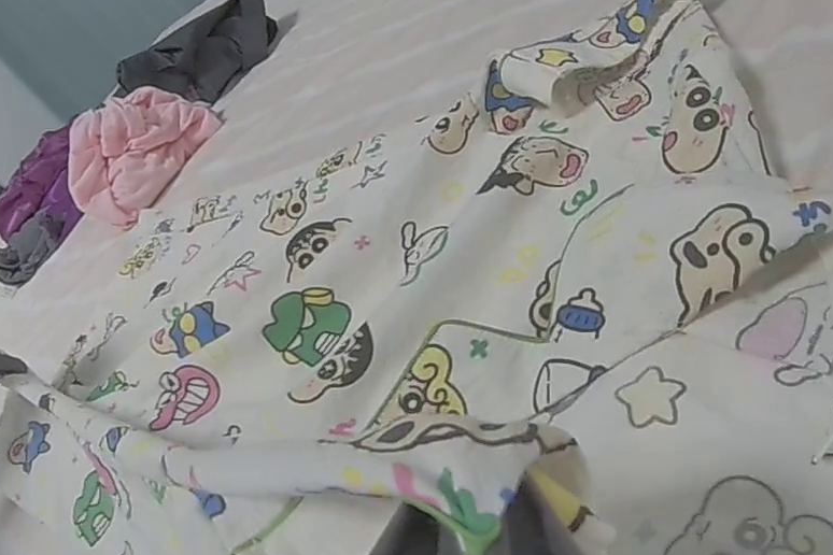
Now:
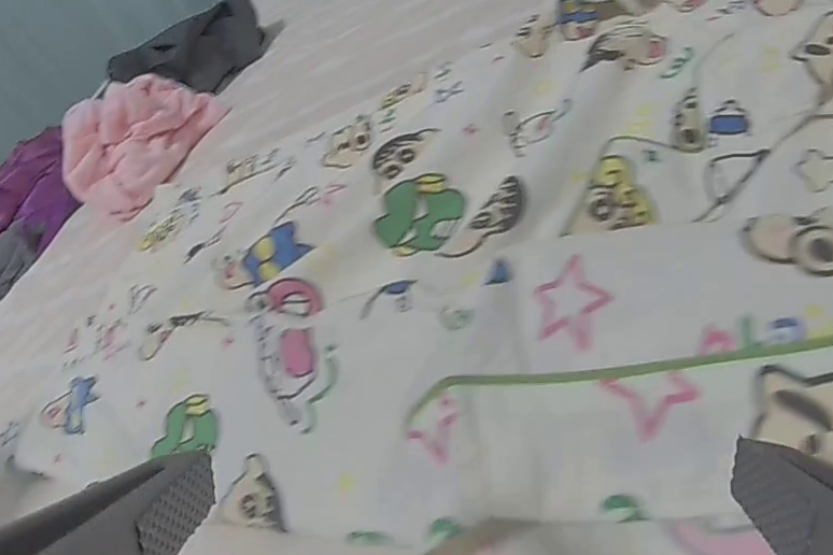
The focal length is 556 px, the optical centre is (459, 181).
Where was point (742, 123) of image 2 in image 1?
[595, 319]
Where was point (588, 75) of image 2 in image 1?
[479, 202]
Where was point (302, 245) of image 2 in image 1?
[221, 325]
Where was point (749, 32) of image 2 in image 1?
[640, 195]
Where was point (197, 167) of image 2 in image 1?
[180, 191]
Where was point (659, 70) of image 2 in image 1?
[563, 198]
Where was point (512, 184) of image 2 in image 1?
[362, 335]
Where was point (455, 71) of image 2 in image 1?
[385, 147]
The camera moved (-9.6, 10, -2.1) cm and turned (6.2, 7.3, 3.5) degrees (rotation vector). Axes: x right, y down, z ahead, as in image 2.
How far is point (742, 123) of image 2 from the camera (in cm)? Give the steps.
Match in image 1: (595, 319)
Lens distortion: too large to triangulate
Depth by eye ≈ 23.1 cm
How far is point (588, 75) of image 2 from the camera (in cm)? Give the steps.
Match in image 1: (479, 202)
Lens distortion: small
Without the rotation = (479, 202) rotated by (-6.2, -7.3, -3.5) degrees = (411, 264)
Parallax in y = 264 − 75 = 189 px
Pixels from centre = 264 − 181 = 83 px
Depth = (focal length × move down − pixels from centre × move ahead) ÷ parallax = (556 × 10 − 83 × (-2.1)) ÷ 189 = (5560 − (-174.3)) ÷ 189 = 5734.3 ÷ 189 = 30.3 cm
